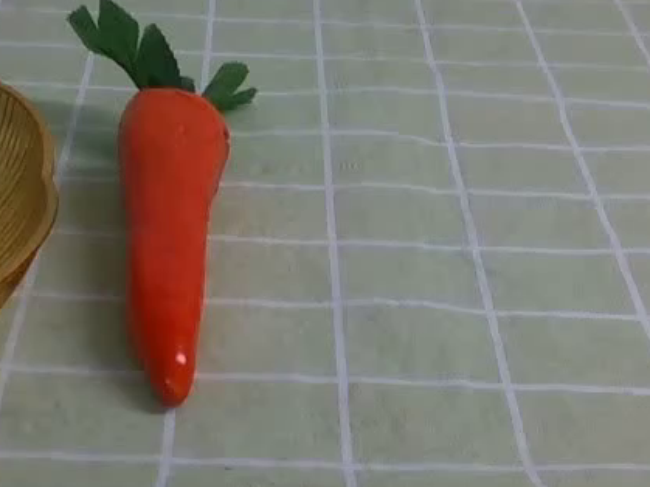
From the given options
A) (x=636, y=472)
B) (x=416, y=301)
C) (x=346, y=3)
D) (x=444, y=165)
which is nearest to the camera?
(x=636, y=472)

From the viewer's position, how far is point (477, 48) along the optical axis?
2.056 ft

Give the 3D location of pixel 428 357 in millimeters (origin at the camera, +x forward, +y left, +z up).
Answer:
(412, -31, -33)

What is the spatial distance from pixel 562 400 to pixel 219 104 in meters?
0.206

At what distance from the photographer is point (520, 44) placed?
633 mm

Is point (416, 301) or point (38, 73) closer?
point (416, 301)

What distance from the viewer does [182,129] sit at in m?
0.465

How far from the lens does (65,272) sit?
443 mm

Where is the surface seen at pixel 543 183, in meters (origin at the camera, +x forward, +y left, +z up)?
(0.516, -0.079, 0.021)

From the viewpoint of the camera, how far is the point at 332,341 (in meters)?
0.418

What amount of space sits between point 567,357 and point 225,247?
11.9 cm

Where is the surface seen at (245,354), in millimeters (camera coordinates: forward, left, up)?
(408, 23, -32)

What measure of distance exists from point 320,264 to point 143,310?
3.09 inches

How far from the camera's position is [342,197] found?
0.497 meters

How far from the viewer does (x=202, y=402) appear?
38.7 cm

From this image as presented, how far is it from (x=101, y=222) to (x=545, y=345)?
154 millimetres

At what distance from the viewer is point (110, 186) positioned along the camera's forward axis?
1.622 feet

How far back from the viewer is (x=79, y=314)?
0.422 metres

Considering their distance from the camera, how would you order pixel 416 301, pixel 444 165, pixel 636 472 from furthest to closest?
pixel 444 165
pixel 416 301
pixel 636 472

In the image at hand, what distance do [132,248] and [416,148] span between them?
152 mm

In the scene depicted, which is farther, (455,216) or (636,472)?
(455,216)

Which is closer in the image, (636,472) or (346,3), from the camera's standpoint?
(636,472)

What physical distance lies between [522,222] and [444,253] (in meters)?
0.037
